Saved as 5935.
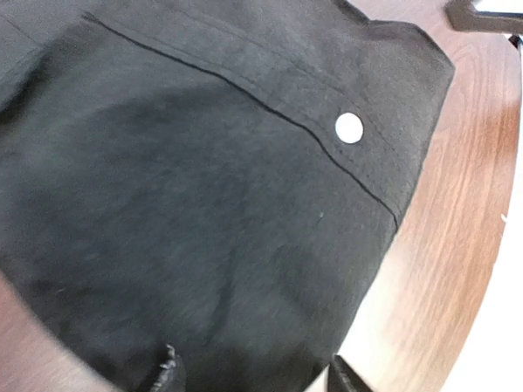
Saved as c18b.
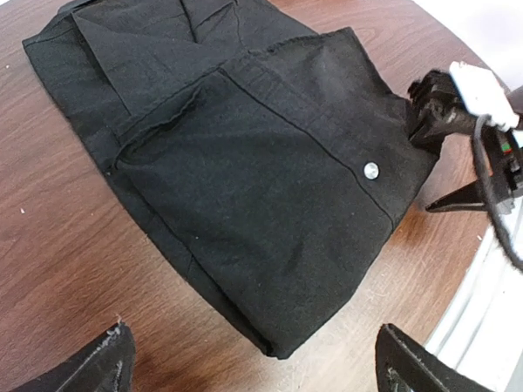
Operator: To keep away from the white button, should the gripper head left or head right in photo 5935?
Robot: left
